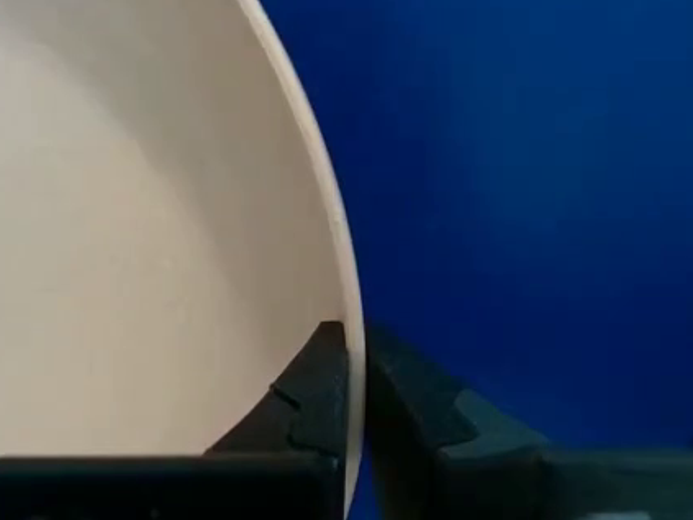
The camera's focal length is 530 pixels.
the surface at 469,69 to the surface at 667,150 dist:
0.046 meters
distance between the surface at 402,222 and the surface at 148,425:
0.084 meters
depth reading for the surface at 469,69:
0.128 meters
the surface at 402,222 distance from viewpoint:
0.138 meters
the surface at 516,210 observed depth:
0.127 meters
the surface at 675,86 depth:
0.113 meters
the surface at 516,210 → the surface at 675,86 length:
0.039 meters
